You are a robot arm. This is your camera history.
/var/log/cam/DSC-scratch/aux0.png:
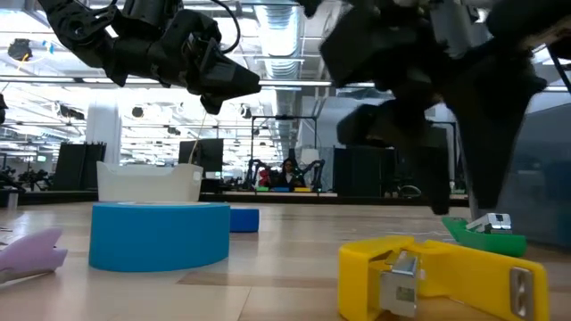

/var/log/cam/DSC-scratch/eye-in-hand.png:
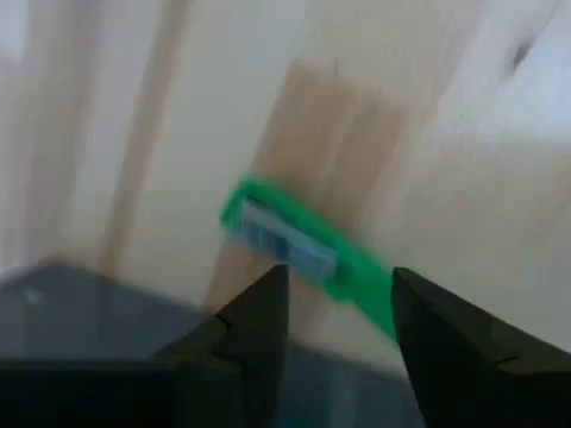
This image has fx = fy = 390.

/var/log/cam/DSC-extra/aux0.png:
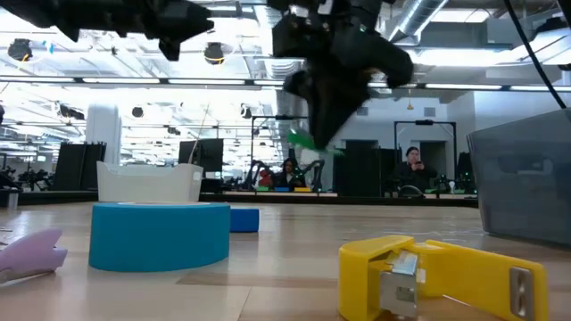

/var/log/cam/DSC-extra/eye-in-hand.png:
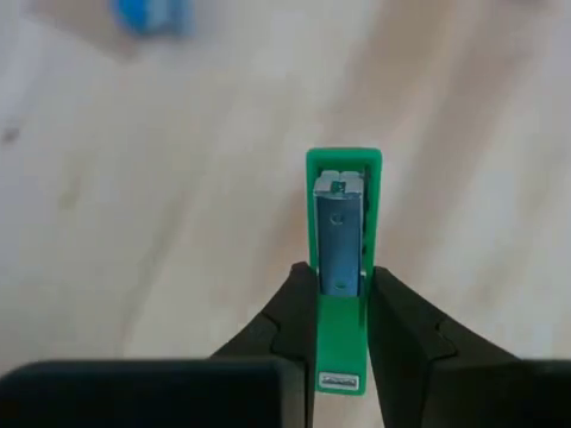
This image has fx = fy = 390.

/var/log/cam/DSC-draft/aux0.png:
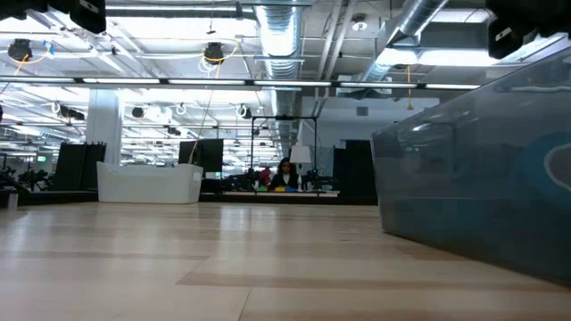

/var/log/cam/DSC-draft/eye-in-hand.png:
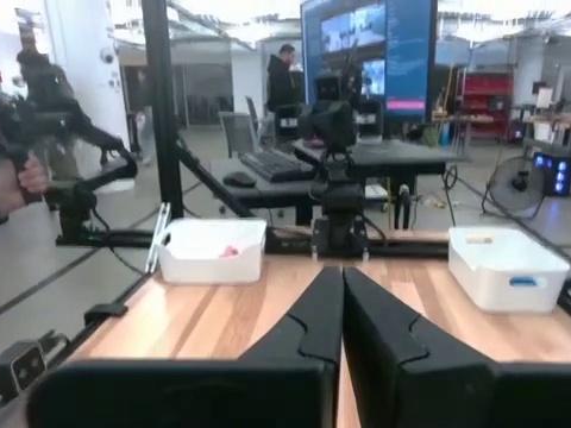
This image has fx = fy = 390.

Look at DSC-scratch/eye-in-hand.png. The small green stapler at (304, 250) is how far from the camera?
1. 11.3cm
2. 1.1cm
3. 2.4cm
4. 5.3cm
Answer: 1
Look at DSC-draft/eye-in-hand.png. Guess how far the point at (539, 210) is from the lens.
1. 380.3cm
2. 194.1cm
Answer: 1
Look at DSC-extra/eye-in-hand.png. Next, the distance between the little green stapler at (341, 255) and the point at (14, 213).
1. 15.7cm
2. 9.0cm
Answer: 1
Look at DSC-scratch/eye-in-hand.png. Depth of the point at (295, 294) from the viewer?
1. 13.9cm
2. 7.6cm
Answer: 1
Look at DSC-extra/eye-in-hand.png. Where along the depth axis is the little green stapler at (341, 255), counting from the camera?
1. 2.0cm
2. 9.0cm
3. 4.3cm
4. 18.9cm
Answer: 2
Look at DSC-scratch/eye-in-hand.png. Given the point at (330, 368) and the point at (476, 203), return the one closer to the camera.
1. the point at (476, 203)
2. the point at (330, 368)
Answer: 1
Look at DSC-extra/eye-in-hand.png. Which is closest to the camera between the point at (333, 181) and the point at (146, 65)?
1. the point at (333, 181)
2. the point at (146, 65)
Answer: 1
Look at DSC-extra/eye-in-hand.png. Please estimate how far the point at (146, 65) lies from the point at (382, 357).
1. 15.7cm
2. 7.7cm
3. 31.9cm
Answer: 1
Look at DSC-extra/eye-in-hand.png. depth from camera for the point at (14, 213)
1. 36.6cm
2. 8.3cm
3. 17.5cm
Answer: 3
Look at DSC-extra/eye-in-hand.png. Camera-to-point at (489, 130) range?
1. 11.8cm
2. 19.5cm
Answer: 2
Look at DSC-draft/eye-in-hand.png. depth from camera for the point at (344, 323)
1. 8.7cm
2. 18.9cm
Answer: 1
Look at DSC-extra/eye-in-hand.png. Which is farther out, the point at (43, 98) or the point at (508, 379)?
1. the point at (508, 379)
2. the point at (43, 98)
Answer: 2
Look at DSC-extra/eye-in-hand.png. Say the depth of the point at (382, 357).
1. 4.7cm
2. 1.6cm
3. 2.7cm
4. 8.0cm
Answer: 4
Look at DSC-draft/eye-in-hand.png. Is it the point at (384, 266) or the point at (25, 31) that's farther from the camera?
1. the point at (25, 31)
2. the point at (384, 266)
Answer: 1
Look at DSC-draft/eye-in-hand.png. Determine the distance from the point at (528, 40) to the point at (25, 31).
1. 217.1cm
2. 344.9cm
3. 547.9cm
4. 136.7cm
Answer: 3
